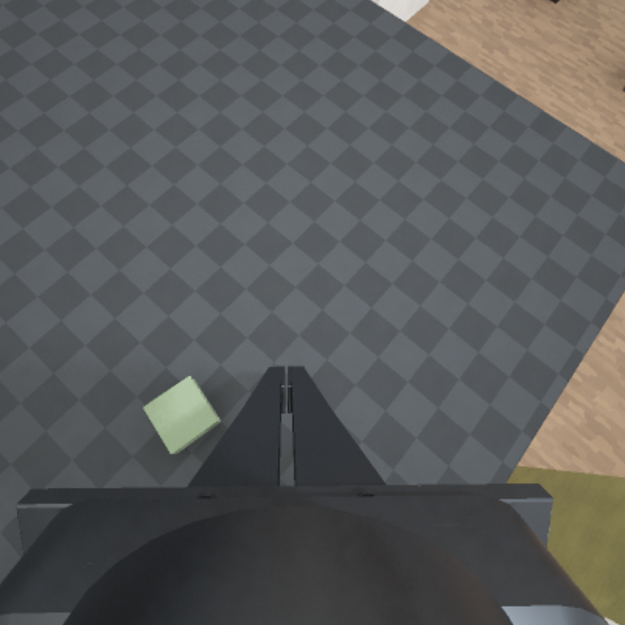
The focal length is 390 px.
Prompt: Report the depth value at the spot at (8, 243). Use cm. Format: JSON
Response: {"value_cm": 23}

Prompt: Report the depth value at the spot at (13, 219). Use cm. Format: JSON
Response: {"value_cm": 24}

Prompt: Report the depth value at the spot at (317, 87). Use cm. Format: JSON
Response: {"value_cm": 30}

Prompt: Report the depth value at the block at (182, 415). Use cm. Format: JSON
Response: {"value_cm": 20}

Prompt: Report the depth value at the spot at (213, 56). Use cm. Format: JSON
Response: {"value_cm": 30}

Prompt: Report the depth value at the spot at (14, 157). Use cm. Format: JSON
Response: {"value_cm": 25}

